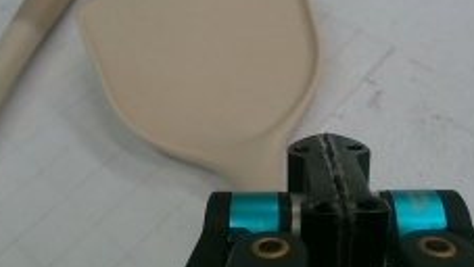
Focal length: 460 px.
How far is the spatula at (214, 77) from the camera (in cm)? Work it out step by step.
Physical size ≈ 8.8 cm
Edges: (110, 103), (319, 52)
Size in the image = √((319 - 110)² + (103 - 52)²) = 215 px
Depth = focal length × physical size / size in the image = 460 × 8.8 / 215 = 18.8 cm
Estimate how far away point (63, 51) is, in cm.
22.9
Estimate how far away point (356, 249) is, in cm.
7.2
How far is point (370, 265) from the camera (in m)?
0.073
